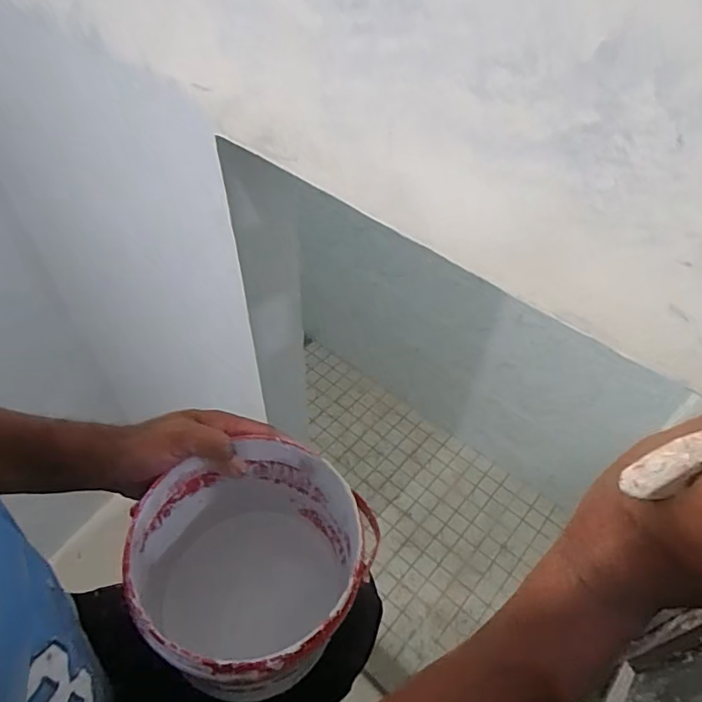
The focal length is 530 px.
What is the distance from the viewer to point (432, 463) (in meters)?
2.648

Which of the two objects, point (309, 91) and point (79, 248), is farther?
point (79, 248)

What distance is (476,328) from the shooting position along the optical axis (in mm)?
2171

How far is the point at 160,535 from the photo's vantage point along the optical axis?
0.471m

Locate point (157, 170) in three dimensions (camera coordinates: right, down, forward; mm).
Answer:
(-455, -424, 1271)

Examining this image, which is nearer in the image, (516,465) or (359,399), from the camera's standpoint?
(516,465)

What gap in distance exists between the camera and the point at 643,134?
32.7 centimetres

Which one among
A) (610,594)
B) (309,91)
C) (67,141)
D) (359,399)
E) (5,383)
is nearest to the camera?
(610,594)

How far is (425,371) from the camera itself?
256.9 centimetres

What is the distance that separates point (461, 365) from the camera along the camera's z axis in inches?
93.87

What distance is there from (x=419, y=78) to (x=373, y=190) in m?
0.118

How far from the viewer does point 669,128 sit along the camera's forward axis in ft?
1.028

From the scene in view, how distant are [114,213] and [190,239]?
19.7 centimetres

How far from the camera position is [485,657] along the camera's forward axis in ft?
0.935

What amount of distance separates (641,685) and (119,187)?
4.633 ft

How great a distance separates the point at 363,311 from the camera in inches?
99.89

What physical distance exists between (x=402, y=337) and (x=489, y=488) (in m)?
0.857

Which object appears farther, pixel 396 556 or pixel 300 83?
pixel 396 556

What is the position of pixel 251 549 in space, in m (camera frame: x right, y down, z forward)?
(-0.107, 0.216, 0.571)

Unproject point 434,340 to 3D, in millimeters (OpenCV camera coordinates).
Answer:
(383, -47, 2405)

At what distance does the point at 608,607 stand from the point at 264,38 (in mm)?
527

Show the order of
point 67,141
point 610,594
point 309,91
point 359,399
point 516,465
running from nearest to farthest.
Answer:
point 610,594
point 309,91
point 67,141
point 516,465
point 359,399

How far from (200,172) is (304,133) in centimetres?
79.2
